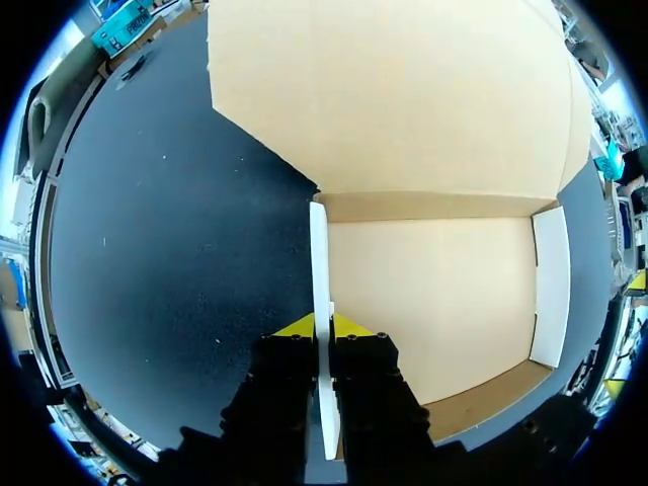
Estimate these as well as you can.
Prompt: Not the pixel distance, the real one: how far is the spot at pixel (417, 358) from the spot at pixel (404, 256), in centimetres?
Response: about 6.5 centimetres

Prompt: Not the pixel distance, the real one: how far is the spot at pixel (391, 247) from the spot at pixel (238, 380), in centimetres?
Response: about 12.8 centimetres

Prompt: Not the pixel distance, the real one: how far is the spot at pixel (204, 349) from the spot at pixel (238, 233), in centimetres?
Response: about 8.3 centimetres

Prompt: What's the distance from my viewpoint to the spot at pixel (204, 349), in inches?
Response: about 4.4 inches

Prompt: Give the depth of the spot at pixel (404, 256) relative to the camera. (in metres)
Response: about 0.115 metres

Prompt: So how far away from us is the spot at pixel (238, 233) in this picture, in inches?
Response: about 4.8 inches

